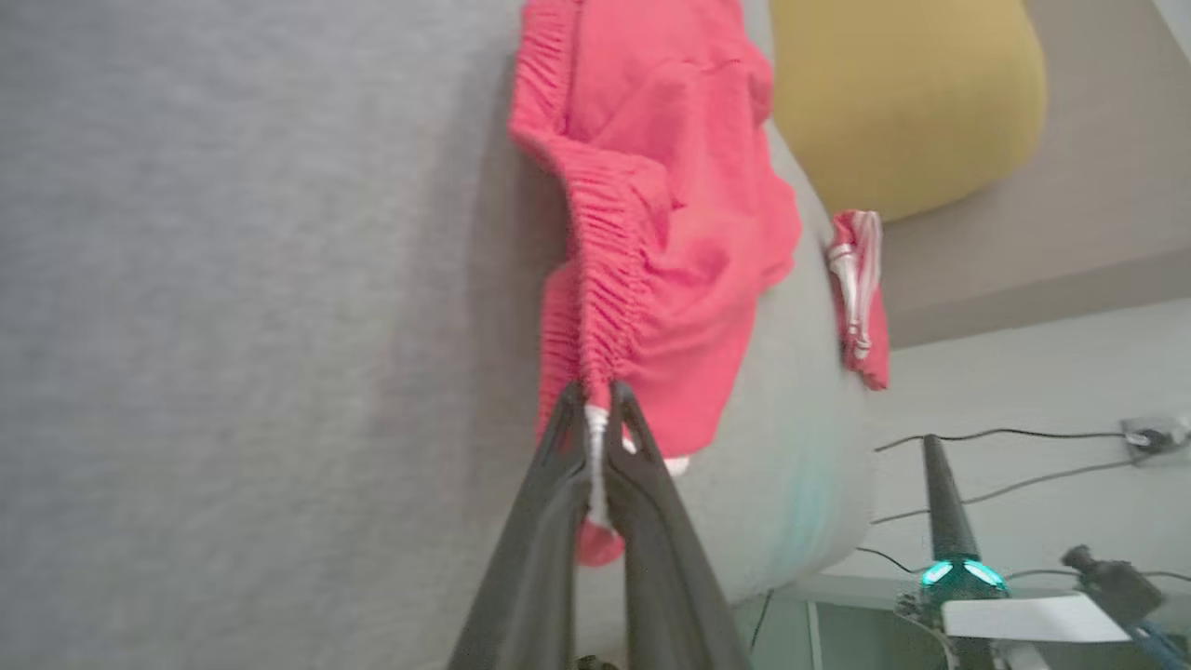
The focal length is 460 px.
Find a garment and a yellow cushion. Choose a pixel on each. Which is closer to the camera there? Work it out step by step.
Garment: at (853, 252), depth: about 51.1 cm
Yellow cushion: at (912, 75), depth: about 63.5 cm
Compare the depths: 51.1 < 63.5
Closer to the camera: garment
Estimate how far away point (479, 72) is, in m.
0.16
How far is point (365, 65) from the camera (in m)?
0.13
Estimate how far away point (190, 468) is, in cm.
9.5
